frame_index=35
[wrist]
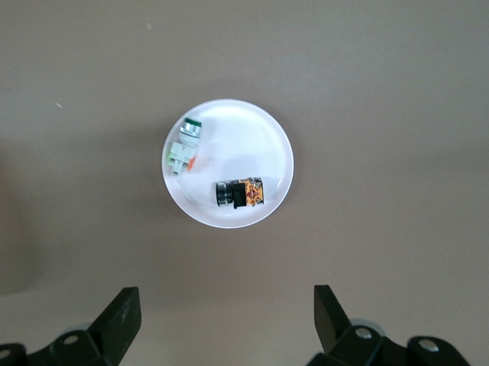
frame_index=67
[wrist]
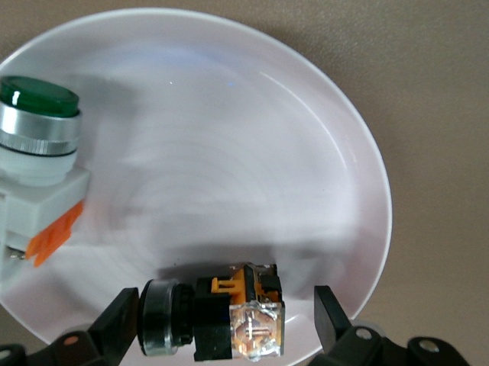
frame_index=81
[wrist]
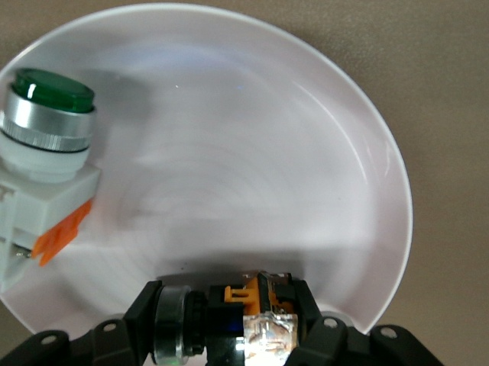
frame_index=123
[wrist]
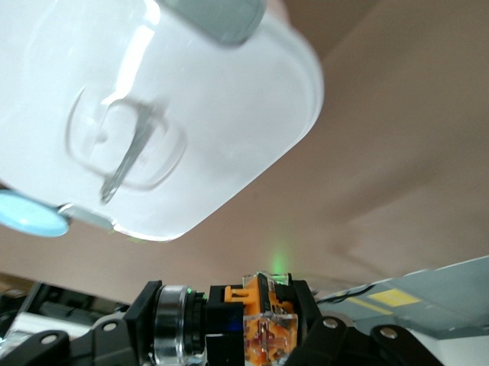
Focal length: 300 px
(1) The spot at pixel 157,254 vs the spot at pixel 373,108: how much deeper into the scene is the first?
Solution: 44.1 cm
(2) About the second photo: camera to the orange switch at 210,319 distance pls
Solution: 13.2 cm
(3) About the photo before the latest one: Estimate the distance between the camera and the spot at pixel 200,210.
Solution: 13.7 cm
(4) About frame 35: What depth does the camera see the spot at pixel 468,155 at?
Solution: 43.0 cm
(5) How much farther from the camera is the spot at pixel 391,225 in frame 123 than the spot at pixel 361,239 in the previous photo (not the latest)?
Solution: 47.4 cm
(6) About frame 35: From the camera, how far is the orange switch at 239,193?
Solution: 41.8 cm
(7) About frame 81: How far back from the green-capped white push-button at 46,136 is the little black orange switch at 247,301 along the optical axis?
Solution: 3.4 cm
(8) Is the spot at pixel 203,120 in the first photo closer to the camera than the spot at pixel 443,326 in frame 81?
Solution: no
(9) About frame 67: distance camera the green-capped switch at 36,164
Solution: 10.4 cm
